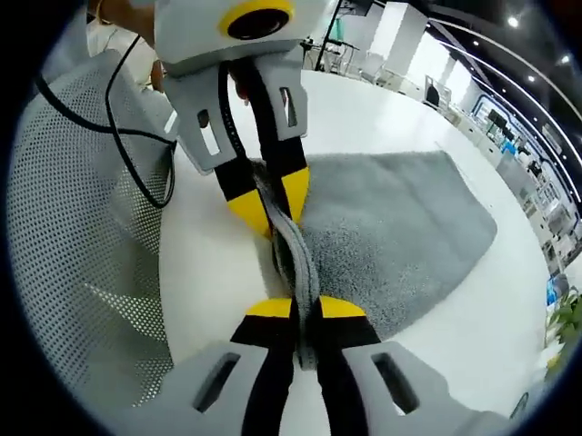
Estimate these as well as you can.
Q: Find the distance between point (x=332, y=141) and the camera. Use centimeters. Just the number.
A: 25.1
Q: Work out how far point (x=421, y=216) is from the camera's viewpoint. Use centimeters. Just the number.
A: 17.8
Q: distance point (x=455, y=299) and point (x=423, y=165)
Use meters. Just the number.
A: 0.184
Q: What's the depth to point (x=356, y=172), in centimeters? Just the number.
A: 19.7
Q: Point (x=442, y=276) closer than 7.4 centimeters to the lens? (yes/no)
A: no
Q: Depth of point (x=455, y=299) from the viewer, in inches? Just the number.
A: 5.4
